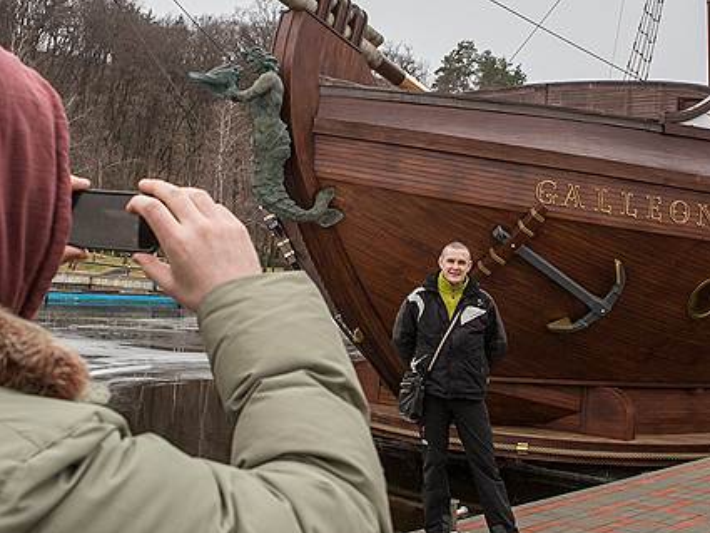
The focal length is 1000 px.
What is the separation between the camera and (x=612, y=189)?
795cm

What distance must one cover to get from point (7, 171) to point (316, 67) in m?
6.77

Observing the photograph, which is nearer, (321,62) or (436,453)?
(436,453)

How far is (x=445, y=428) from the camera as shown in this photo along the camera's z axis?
5.26 meters

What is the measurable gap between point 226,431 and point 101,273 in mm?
29320

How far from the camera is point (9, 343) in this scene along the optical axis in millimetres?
870

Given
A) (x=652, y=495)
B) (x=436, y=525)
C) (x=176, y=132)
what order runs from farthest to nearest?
1. (x=176, y=132)
2. (x=652, y=495)
3. (x=436, y=525)

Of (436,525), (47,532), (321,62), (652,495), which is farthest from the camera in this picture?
(321,62)

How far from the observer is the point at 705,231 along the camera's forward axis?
8317 millimetres

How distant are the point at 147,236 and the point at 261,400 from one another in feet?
0.95

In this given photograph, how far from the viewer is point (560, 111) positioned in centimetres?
813

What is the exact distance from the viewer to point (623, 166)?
26.2ft

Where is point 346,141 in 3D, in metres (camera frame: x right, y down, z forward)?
(-0.06, -0.96, 7.57)

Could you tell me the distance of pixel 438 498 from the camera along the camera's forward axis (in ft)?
17.0

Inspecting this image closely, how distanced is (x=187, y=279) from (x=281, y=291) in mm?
103

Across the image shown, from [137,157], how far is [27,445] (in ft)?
163

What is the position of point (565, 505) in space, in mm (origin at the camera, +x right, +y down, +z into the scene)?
(1250, 1414, 6039)

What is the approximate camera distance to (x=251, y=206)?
1730 inches

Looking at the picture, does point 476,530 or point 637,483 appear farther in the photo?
point 637,483

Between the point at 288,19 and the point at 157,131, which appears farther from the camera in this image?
the point at 157,131

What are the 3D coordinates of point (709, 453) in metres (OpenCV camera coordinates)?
(3.13, 1.65, 8.96)

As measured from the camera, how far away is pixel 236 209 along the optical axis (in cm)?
4086

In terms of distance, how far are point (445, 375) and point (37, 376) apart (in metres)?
4.33
